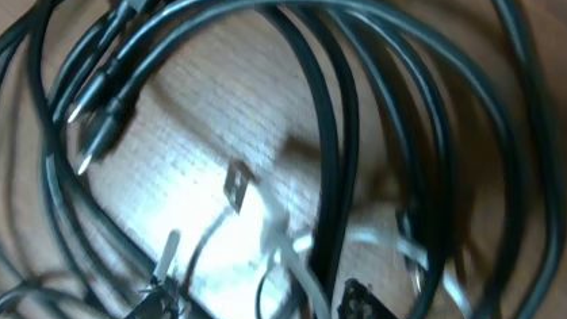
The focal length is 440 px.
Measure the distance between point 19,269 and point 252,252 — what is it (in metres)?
0.111

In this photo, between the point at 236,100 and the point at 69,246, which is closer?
the point at 236,100

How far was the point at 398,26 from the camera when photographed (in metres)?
0.123

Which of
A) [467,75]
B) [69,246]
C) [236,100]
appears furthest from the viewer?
[69,246]

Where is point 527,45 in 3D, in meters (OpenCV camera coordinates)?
(0.063, -0.030, 0.120)

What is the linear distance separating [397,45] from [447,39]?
13mm

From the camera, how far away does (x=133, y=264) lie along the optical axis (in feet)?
0.544

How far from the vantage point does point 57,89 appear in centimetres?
15.8

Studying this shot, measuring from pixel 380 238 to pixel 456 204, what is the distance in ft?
0.080

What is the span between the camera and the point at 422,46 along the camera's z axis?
12.8 cm

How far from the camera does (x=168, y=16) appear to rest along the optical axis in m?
0.142

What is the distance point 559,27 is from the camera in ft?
0.390

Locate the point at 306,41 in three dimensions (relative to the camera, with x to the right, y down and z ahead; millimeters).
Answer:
(7, -36, 135)

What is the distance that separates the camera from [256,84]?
14.3cm

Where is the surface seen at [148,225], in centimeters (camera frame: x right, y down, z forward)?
(-5.1, 2.5, 16.2)

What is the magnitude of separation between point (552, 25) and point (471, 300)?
80mm

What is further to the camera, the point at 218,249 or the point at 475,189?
the point at 218,249

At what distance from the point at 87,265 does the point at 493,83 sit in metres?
0.159

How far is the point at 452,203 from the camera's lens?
0.130m

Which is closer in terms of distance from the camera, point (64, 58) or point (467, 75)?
point (467, 75)

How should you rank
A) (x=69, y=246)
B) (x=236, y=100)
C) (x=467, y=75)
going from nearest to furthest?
(x=467, y=75) < (x=236, y=100) < (x=69, y=246)

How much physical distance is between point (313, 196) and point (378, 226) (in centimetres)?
2.2

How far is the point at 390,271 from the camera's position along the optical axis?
0.140m
